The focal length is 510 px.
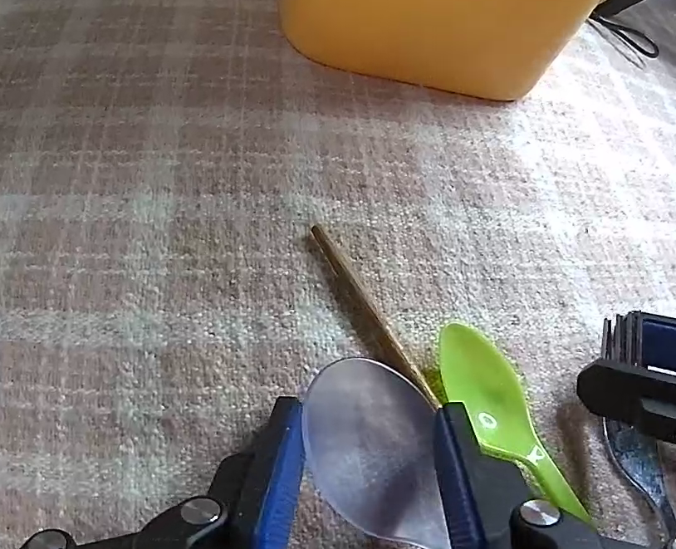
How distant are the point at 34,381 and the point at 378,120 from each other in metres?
0.14

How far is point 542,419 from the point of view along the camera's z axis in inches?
5.50

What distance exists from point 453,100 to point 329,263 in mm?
101

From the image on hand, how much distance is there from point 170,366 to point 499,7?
161 millimetres

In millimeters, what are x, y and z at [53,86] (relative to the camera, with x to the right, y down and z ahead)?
(-107, -70, 161)

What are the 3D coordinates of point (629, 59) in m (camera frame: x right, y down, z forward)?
(0.194, -0.147, 0.281)

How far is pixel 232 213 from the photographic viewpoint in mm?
151

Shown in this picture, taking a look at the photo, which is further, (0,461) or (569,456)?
(569,456)

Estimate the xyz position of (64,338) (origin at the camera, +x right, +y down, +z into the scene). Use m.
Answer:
(-0.072, 0.016, 0.121)

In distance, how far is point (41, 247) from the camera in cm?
13.1

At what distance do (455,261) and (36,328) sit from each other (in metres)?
0.13

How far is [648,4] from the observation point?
369mm

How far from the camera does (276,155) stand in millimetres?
166

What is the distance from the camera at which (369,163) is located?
6.83 inches

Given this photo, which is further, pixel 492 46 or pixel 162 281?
pixel 492 46

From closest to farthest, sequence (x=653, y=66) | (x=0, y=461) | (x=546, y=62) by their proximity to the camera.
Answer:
1. (x=0, y=461)
2. (x=546, y=62)
3. (x=653, y=66)

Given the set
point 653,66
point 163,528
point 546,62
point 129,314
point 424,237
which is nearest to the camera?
point 163,528

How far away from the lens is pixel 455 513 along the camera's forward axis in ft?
0.27

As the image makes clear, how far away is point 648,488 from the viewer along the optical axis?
0.13 m

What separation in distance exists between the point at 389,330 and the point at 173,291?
0.198 feet

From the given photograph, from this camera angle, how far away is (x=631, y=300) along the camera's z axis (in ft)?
0.56

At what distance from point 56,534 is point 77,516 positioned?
0.04 meters

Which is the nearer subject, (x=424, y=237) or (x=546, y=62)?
(x=424, y=237)
